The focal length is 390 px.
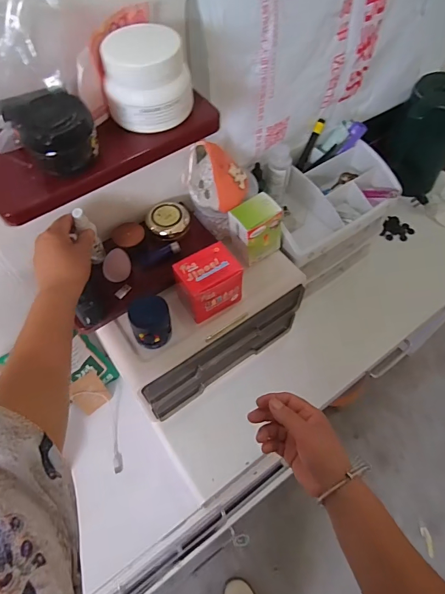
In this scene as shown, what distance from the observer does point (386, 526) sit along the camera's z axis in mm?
408

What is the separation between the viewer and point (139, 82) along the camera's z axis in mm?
366

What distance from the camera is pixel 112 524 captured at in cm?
79.1

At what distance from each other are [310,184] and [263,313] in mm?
260

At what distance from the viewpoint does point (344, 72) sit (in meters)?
0.659

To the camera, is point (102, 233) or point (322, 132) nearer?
point (102, 233)

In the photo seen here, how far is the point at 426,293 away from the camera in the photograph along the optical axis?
100.5 cm

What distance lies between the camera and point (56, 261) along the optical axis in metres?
0.457

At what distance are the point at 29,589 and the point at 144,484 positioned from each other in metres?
0.629

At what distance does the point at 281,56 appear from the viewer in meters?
0.536

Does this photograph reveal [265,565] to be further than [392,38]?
Yes

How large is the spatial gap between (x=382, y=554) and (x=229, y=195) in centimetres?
47.4

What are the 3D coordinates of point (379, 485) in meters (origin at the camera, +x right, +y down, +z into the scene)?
(0.522, 0.620, 1.336)

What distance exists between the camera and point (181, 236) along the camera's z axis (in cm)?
61.9

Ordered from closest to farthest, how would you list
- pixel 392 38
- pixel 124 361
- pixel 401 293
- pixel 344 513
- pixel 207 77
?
pixel 344 513
pixel 207 77
pixel 124 361
pixel 392 38
pixel 401 293

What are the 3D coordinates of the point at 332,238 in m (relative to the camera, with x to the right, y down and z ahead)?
(0.195, -0.108, 0.691)

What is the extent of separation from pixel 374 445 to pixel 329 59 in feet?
4.026

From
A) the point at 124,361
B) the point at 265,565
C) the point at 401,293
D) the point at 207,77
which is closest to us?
the point at 207,77

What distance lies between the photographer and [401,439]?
132.7cm

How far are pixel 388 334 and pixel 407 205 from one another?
0.345 metres

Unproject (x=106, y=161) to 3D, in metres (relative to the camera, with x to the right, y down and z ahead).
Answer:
(-0.126, -0.149, 0.407)

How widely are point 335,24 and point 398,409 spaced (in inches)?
47.63

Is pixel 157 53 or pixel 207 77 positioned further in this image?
pixel 207 77
